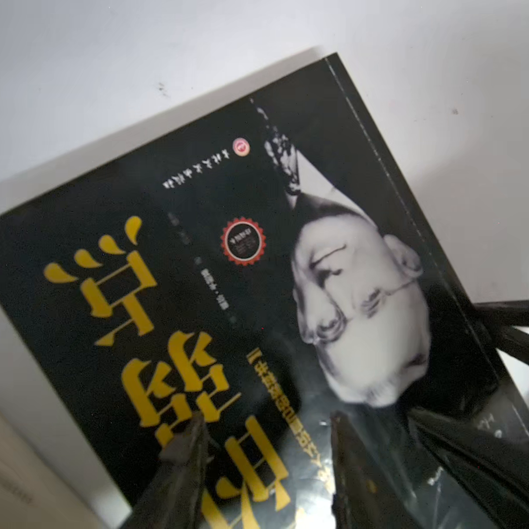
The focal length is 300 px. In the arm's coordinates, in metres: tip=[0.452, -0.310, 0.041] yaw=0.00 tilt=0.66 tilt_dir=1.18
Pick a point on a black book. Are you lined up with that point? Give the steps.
Black book: at (230, 276)
Going straight down, the gripper lands at: (258, 417)
Offset right in the picture ≈ -0.011 m
Offset up in the picture ≈ 0.046 m
Picture right, in the arm's axes = (cos(yaw), sin(yaw)) = (cos(0.00), sin(0.00)) = (1.000, 0.000)
Picture up, in the arm's axes = (-sin(yaw), cos(yaw)) = (0.000, 1.000)
Move = offset right × picture right + offset up × picture up = -0.011 × (1.000, 0.000) + 0.046 × (0.000, 1.000) = (-0.011, 0.046) m
Target = tip + move = (0.452, -0.310) + (-0.011, 0.046) = (0.441, -0.264) m
Length of the move = √((-0.011)² + 0.046²) = 0.047 m
Lined up (within 0.02 m)? 0.047 ≥ 0.02, so no
